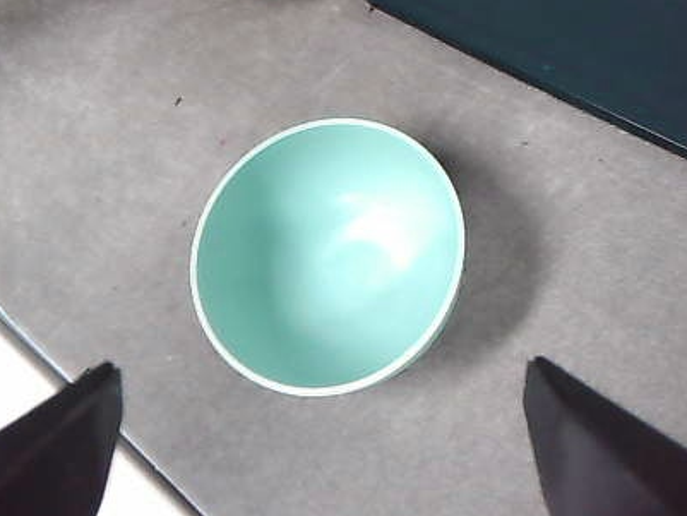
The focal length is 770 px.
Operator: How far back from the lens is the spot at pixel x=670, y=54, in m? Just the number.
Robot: 0.354
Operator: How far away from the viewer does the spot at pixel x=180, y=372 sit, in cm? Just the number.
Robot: 38.4
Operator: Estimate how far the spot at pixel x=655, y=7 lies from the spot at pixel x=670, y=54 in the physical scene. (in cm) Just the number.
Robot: 2.6
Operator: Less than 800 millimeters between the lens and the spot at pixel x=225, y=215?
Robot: yes
